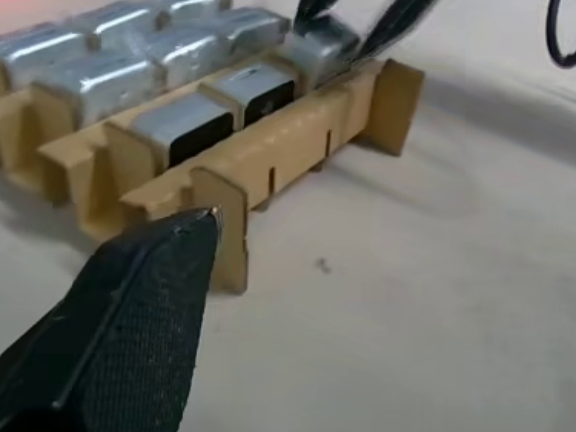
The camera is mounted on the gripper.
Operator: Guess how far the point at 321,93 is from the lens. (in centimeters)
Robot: 28.6 centimeters
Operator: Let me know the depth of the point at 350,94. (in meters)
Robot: 0.291 meters
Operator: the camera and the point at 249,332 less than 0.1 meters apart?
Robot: No
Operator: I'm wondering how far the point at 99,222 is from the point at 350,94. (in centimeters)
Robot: 12.7 centimeters
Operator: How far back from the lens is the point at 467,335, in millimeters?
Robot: 225 millimeters
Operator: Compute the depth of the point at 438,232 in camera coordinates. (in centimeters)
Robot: 27.3 centimeters
